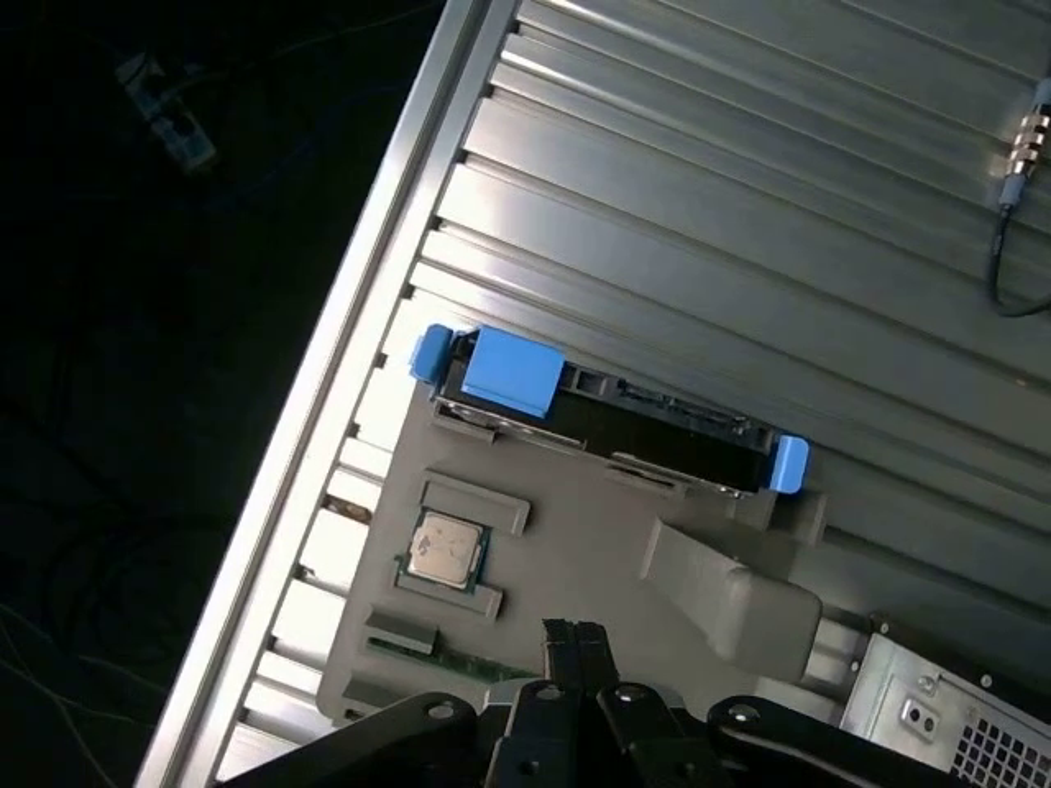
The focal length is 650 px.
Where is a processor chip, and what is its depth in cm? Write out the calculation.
Position in the image: (447, 542)
Edges: (412, 539), (476, 560)
Span in pixels = √((476 - 412)² + (560 - 539)²) = 67 px
Real span ≈ 3.4 cm
Distance = focal length · real span / span in pixels = 650 · 3.4 / 67 = 33.0 cm
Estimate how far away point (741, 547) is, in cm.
34.3
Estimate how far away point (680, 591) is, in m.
0.271
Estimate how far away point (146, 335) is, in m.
1.138
